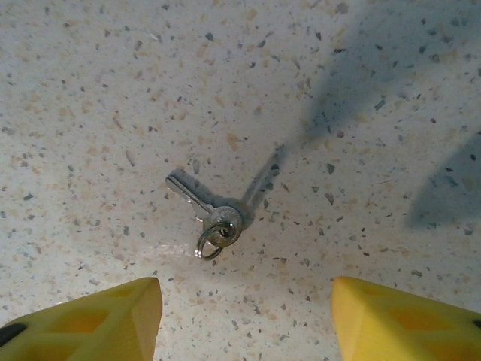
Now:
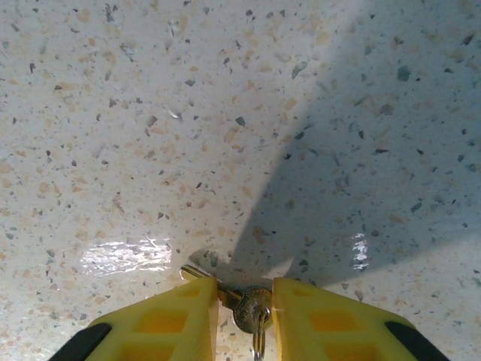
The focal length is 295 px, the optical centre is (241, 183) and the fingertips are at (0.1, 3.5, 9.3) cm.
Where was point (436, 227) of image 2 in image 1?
[402, 124]
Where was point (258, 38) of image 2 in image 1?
out of view
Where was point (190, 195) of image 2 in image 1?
[172, 108]
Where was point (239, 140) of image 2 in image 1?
[209, 54]
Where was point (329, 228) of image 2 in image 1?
[296, 131]
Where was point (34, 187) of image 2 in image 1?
[55, 112]
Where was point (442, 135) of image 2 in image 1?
[400, 28]
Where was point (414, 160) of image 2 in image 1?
[373, 56]
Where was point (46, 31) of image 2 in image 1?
out of view
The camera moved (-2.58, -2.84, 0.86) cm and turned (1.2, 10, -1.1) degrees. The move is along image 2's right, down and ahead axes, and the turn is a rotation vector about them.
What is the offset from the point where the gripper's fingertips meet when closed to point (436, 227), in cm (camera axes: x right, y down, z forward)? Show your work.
In image 1: (402, 124)
Lens distortion: small
With the camera's turn undone = (402, 124) rotated by (-1.2, -10, 1.1) degrees = (341, 137)
Parallax in x = 341 − 436 = -95 px
Pixels from centre = 341 − 241 = 100 px
Depth = (focal length × move right − pixels from centre × move ahead) ÷ parallax = (295 × (-2.58) − 100 × 0.86) ÷ (-95) = (-761.1 − 86) ÷ (-95) = -847.1 ÷ (-95) = 8.9 cm
Right of the camera = (x − centre x) × depth ÷ focal length = (436 − 241) × 8.9 ÷ 295 = 5.9 cm
Down from the camera = (y − centre y) × depth ÷ focal length = (227 − 183) × 8.9 ÷ 295 = 1.3 cm
From the fingertips = (right, down, depth) − fingertips = (5.9, 1.3, 8.9) − (0.1, 3.5, 9.3) = (5.8, -2.2, -0.4) cm
Between the fingers? no
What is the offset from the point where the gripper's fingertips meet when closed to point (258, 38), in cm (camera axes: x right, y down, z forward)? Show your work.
In image 1: out of view, so can't triangulate
Depth by eye ≈ 8.0 cm
Right of the camera = (x − centre x) × depth ÷ focal length = (258 − 241) × 8.0 ÷ 295 = 0.5 cm
Down from the camera = (y − centre y) × depth ÷ focal length = (38 − 183) × 8.0 ÷ 295 = -3.9 cm
From the fingertips = (right, down, depth) − fingertips = (0.5, -3.9, 8.0) − (0.1, 3.5, 9.3) = (0.4, -7.4, -1.3) cm
Between the fingers? no
